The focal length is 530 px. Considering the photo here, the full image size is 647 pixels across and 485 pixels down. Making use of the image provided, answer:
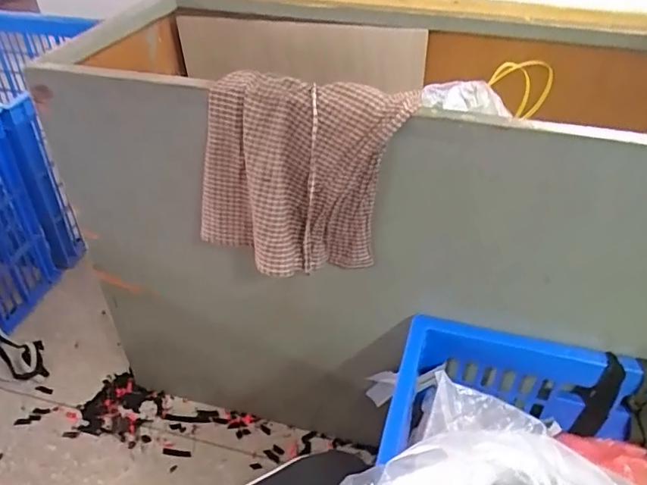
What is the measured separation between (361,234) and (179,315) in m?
0.450

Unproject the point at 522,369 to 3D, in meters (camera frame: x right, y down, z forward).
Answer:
(0.300, 0.192, 0.799)

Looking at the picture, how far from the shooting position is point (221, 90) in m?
0.679

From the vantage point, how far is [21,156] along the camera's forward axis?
1209mm

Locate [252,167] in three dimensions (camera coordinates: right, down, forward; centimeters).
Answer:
(-9.2, -9.7, 68.5)

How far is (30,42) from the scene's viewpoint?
152.2cm

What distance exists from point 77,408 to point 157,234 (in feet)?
1.671

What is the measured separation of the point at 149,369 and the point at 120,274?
1.062ft

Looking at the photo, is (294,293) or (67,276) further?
(67,276)

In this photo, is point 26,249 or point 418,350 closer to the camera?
point 418,350

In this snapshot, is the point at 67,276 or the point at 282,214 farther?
the point at 67,276

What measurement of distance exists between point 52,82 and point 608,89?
2.859ft

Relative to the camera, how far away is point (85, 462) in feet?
3.417

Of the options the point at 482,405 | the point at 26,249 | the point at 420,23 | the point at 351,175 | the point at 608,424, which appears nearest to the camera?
the point at 482,405

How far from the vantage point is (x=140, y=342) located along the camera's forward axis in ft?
3.685

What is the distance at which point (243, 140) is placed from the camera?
0.675 meters

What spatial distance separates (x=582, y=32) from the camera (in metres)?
0.842

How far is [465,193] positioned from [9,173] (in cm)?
104.2

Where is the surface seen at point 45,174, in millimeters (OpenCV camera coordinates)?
(-678, -165, 1288)

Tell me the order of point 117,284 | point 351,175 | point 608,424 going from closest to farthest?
point 351,175
point 608,424
point 117,284

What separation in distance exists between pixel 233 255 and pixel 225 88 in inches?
12.15

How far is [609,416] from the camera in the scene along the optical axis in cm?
77.8

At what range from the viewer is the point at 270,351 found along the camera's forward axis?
102.6 cm
